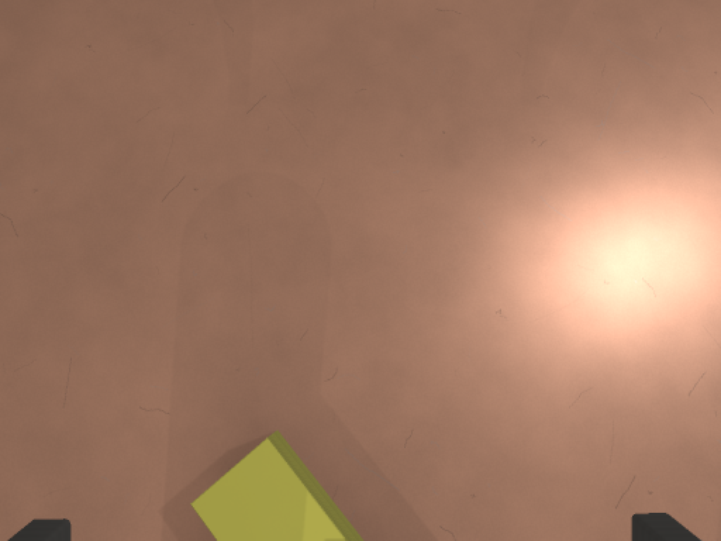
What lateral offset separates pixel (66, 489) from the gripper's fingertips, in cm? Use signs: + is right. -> -11.6
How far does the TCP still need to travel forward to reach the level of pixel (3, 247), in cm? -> 12.6
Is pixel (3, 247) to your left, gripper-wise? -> yep
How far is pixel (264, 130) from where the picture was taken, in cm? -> 23.0
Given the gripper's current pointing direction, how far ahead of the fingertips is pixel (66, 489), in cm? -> 10.3
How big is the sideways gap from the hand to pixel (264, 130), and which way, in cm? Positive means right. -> -4.3
